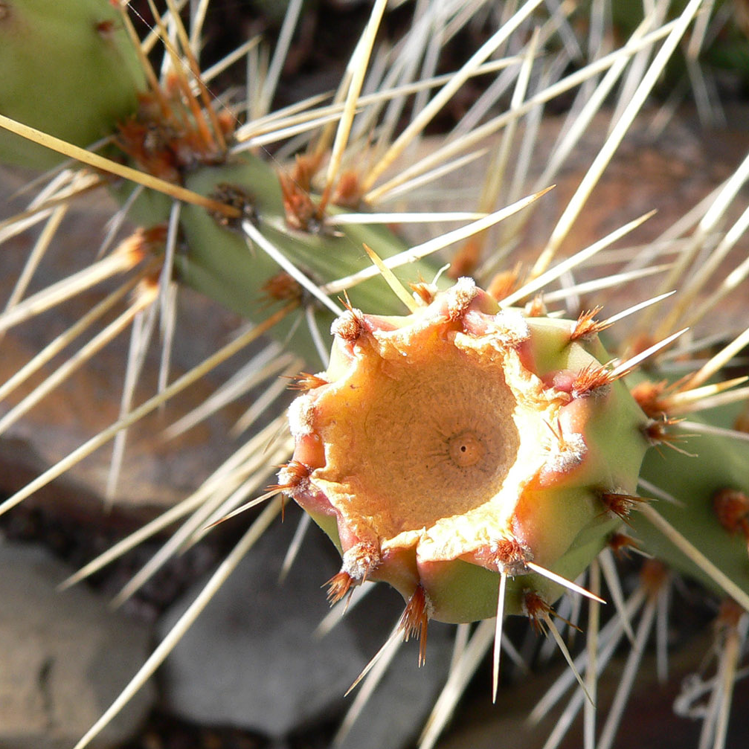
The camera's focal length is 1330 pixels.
Q: Depth of the flat gray rock at (274,642) from the viewer? (in cm) Reply in plain English.
A: That's 13.9 cm.
